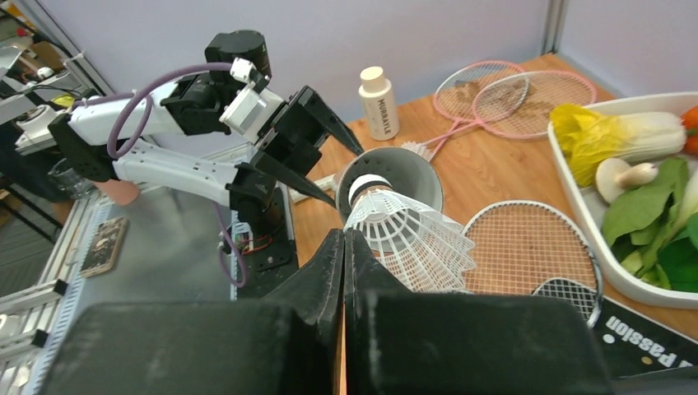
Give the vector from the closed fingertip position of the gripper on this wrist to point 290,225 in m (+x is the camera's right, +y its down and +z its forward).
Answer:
(-0.103, 0.043, 0.558)

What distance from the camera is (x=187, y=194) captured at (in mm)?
852

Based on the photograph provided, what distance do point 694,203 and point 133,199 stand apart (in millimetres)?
1095

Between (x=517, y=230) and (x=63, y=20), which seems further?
(x=63, y=20)

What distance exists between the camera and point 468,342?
3.2 centimetres

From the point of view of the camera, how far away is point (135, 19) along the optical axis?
675 millimetres

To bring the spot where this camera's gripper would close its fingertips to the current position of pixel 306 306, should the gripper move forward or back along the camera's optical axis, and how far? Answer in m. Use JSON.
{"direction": "back", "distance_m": 0.077}

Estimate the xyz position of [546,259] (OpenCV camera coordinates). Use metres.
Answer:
(0.301, 0.096, 0.526)

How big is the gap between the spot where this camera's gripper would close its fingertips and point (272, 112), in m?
0.277

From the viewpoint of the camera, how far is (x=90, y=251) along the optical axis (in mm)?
793

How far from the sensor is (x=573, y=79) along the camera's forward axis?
755 millimetres

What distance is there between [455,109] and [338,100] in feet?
0.940

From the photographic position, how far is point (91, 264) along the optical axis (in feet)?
2.509

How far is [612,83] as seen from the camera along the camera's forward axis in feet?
2.479

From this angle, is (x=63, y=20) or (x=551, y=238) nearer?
(x=551, y=238)

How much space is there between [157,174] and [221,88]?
0.776 feet

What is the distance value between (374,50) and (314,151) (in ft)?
1.557

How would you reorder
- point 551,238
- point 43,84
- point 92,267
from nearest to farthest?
point 551,238
point 43,84
point 92,267

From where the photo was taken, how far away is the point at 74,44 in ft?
2.236

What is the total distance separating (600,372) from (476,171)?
2.267 feet

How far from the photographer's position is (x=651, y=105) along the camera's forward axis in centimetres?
58.9

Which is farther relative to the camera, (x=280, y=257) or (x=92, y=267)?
(x=92, y=267)

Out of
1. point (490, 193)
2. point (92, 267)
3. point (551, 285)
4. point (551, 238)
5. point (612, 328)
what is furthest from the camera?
point (92, 267)

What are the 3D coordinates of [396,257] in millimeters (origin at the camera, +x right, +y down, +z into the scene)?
(26, 32, 179)

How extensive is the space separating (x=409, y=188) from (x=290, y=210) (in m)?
0.541

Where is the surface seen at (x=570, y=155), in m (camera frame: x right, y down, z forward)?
(0.367, -0.066, 0.573)

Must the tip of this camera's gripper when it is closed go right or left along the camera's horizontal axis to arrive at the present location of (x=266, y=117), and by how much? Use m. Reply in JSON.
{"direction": "left", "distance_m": 0.081}
